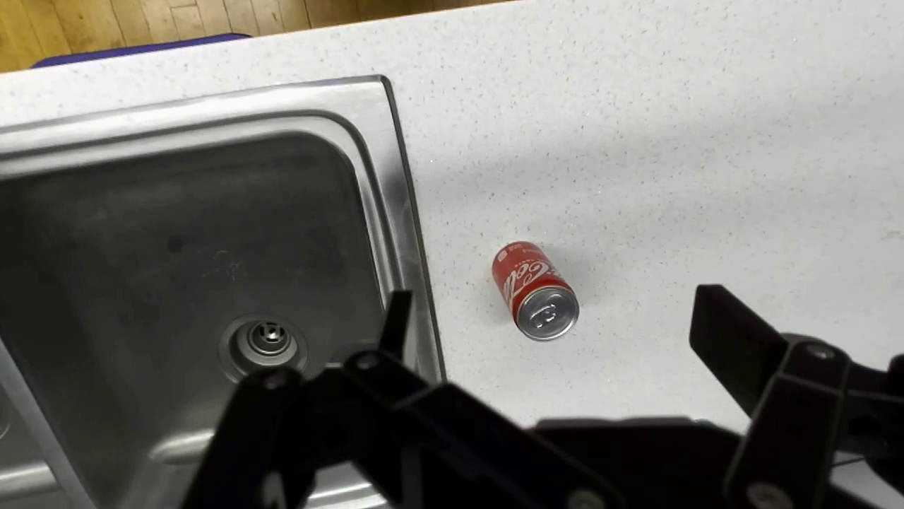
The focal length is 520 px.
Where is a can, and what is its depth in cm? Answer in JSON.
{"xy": [538, 294], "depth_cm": 42.7}
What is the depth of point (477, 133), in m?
0.47
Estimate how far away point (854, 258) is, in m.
0.58
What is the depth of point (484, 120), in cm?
47.0
